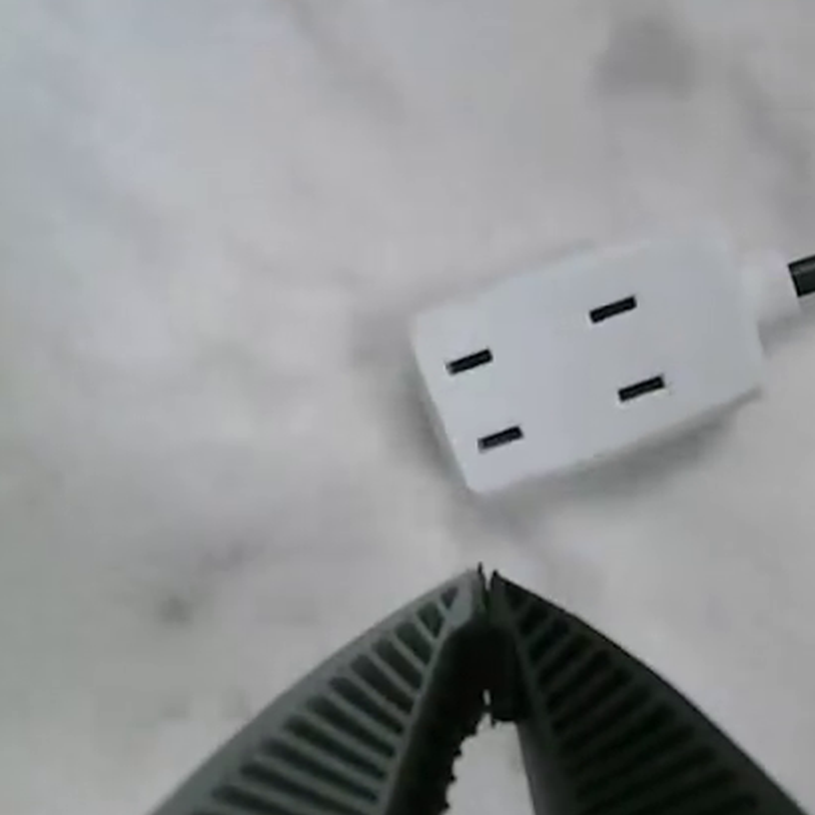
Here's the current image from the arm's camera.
Query: width of the plug, in centimeters? Number only.
Result: 3
